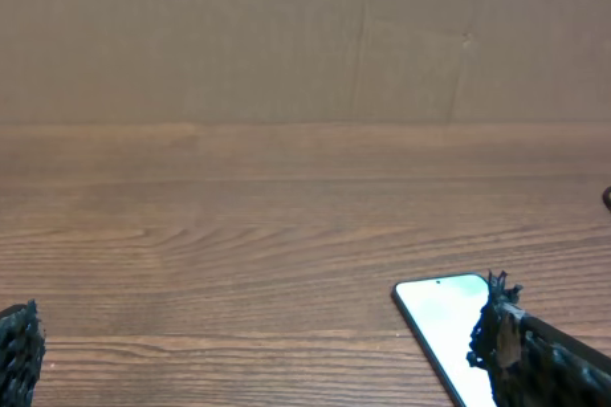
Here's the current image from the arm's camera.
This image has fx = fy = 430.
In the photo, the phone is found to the right of the gripper.
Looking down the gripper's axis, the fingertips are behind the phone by 17.0 cm.
